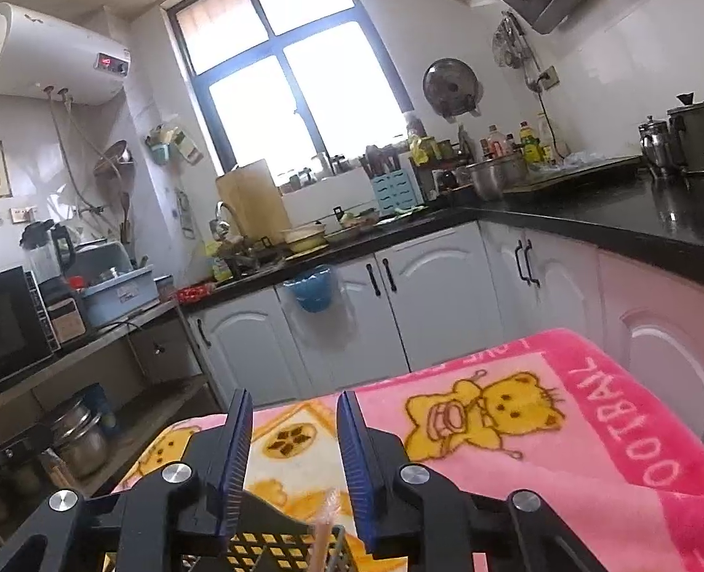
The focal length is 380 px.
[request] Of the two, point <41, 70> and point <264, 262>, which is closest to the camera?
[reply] point <41, 70>
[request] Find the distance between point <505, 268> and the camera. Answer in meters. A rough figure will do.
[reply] 1.18 meters
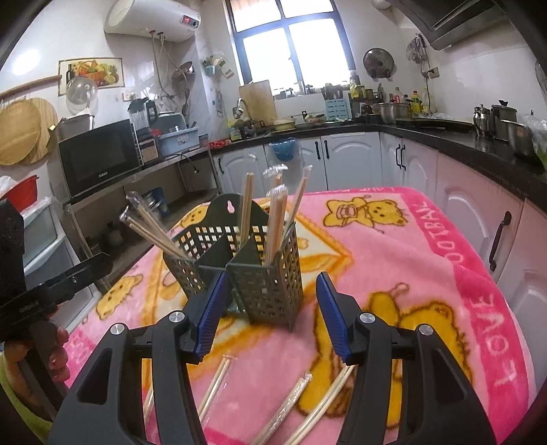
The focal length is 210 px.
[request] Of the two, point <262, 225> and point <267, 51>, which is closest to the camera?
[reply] point <262, 225>
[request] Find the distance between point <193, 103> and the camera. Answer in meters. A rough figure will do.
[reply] 1.62 meters
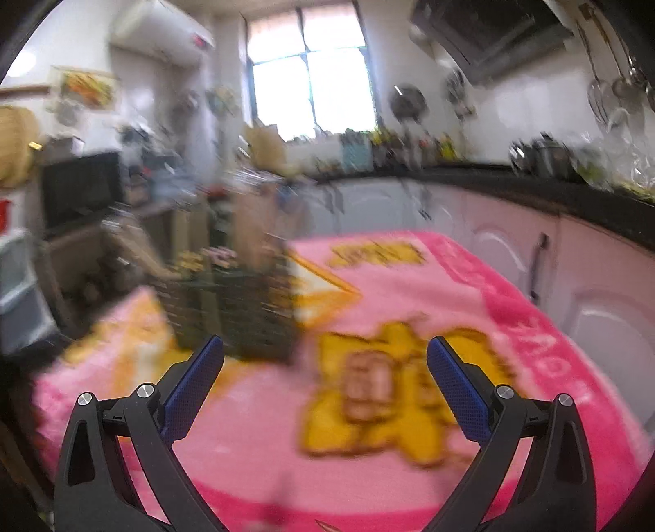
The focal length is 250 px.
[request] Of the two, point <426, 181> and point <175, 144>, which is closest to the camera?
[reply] point <426, 181>
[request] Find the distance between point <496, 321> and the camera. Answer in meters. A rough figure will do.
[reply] 0.26 meters
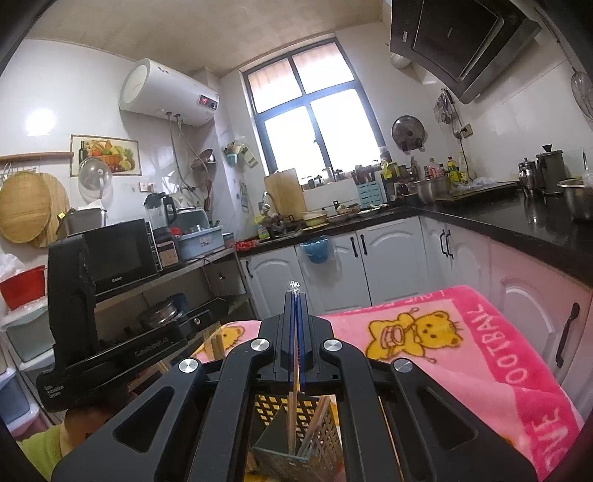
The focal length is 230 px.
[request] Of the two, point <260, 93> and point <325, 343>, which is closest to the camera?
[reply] point <325, 343>
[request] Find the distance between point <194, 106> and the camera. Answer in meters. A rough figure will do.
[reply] 1.47 meters
